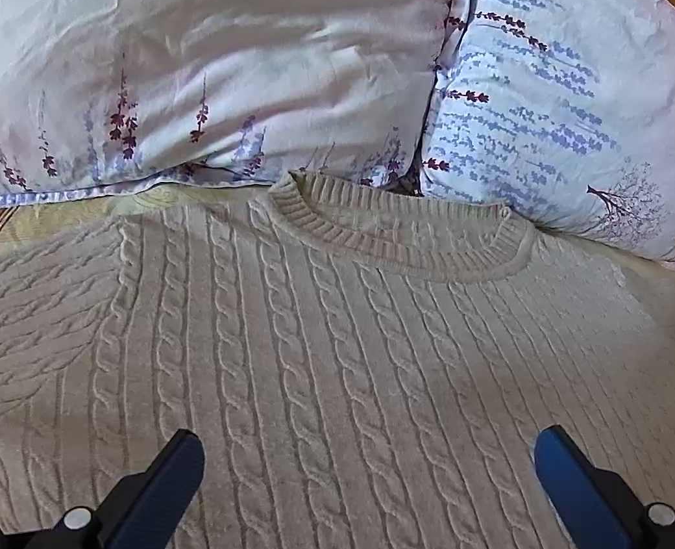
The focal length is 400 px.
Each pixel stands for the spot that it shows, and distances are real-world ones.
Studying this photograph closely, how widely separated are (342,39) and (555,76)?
19.1cm

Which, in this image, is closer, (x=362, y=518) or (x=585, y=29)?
(x=362, y=518)

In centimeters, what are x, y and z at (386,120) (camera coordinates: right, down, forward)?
(3.6, -12.1, 29.5)

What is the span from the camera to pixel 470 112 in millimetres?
304

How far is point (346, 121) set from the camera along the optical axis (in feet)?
0.922

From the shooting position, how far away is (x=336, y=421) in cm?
17.2

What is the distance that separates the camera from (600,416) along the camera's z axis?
19.7 cm

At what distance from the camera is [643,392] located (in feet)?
0.719

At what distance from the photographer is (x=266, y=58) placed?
25.3 cm

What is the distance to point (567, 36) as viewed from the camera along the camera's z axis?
279mm

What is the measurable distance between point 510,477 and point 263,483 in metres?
0.116

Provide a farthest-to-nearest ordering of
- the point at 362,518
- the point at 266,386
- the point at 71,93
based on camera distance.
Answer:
the point at 71,93 → the point at 266,386 → the point at 362,518

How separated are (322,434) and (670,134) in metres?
0.458

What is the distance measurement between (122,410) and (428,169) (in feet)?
0.949

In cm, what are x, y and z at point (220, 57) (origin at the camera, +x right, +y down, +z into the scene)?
(-8.4, -15.3, 24.2)

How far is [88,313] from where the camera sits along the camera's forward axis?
18.3cm

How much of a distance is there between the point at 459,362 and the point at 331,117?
191mm

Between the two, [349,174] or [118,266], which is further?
[349,174]

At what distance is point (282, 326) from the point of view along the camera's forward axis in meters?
0.208

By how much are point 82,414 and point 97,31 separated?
0.749ft

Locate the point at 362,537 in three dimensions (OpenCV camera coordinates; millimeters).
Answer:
(8, 103, 133)

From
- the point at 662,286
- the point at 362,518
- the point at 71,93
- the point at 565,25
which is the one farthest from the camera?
the point at 662,286

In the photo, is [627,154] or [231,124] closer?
[231,124]
